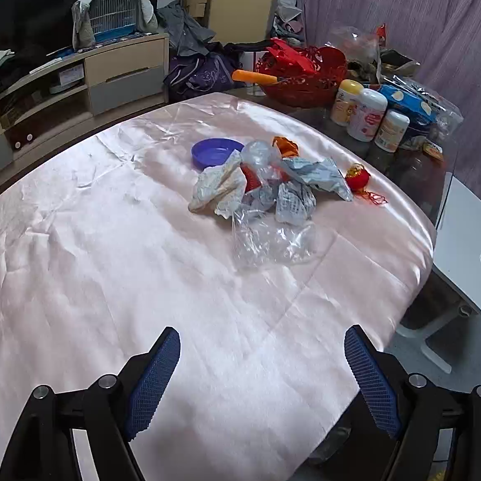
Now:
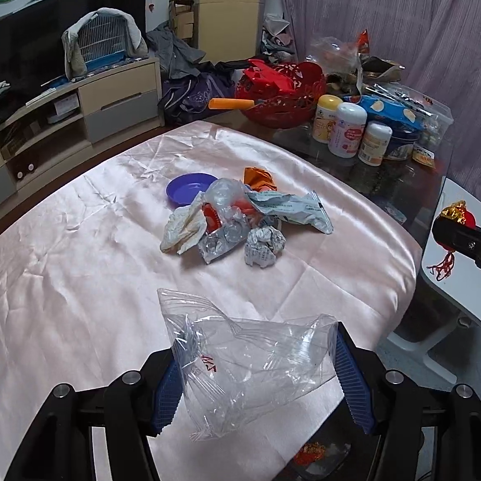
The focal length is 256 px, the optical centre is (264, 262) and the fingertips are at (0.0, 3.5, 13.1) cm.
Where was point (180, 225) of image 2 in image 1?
[216, 181]
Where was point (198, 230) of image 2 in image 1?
[237, 187]
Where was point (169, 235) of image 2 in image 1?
[202, 192]
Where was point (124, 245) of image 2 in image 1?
[145, 203]
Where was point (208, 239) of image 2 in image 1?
[243, 199]
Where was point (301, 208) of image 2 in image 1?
[327, 177]
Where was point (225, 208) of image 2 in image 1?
[264, 168]
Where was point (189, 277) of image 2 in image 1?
[220, 238]
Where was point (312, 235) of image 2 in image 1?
[336, 203]
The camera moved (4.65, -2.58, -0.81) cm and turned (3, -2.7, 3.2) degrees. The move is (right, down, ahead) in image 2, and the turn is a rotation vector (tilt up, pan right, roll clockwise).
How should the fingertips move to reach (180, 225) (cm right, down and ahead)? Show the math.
In image 1: (216, 181)
Lens distortion: small
Without the rotation = (216, 181) rotated by (-3, 2.7, -3.2) degrees = (225, 198)
Shift in x = 225 − 180 = 45 px
Pixels from centre = 225 − 264 = -39 px
Depth = (focal length × move right − pixels from centre × move ahead) ÷ shift = (256 × 4.65 − (-39) × (-0.81)) ÷ 45 = (1190.4 − 31.59) ÷ 45 = 1158.81 ÷ 45 = 25.8 cm
Right of the camera ≈ -8.8 cm
Down from the camera ≈ -3.9 cm
Offset = (right, down, depth) − fingertips = (-8.8, -3.9, 25.8) − (0.0, 3.5, 13.1) = (-8.8, -7.4, 12.7) cm
If I closed now, would that point be between the fingertips? no
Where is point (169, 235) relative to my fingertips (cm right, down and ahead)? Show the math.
In image 1: (202, 192)
Lens distortion: small
Without the rotation = (202, 192) rotated by (-3, 2.7, -3.2) degrees = (212, 210)
Shift in x = 212 − 169 = 43 px
Pixels from centre = 212 − 264 = -52 px
Depth = (focal length × move right − pixels from centre × move ahead) ÷ shift = (256 × 4.65 − (-52) × (-0.81)) ÷ 43 = (1190.4 − 42.12) ÷ 43 = 1148.28 ÷ 43 = 26.7 cm
Right of the camera ≈ -10.4 cm
Down from the camera ≈ -3.0 cm
Offset = (right, down, depth) − fingertips = (-10.4, -3.0, 26.7) − (0.0, 3.5, 13.1) = (-10.4, -6.5, 13.6) cm
If I closed now, would that point be between the fingertips? no
